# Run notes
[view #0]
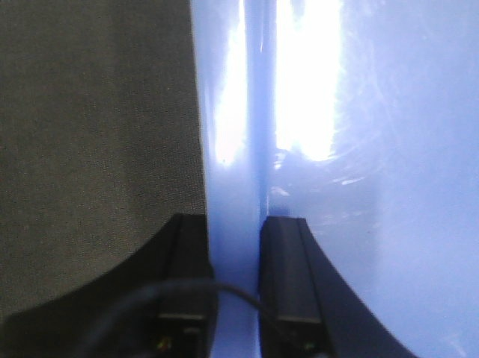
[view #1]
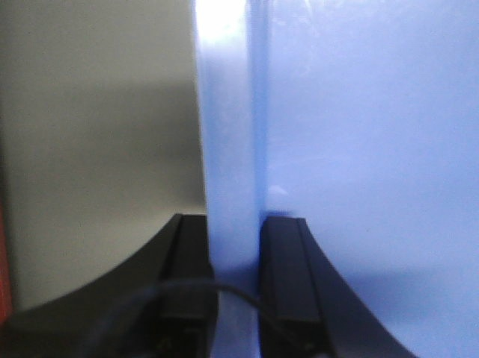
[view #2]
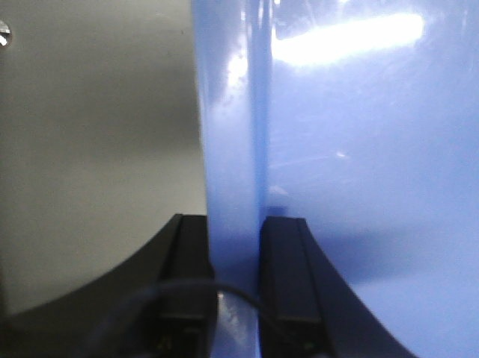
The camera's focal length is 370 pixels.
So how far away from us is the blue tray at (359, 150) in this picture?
127 mm.
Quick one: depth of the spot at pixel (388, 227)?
135 mm.
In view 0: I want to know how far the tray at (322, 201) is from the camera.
139 mm.
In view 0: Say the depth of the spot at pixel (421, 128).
129 mm.
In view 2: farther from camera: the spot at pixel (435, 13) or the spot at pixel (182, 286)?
The spot at pixel (435, 13).
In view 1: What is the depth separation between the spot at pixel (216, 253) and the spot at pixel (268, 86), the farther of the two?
28 mm.
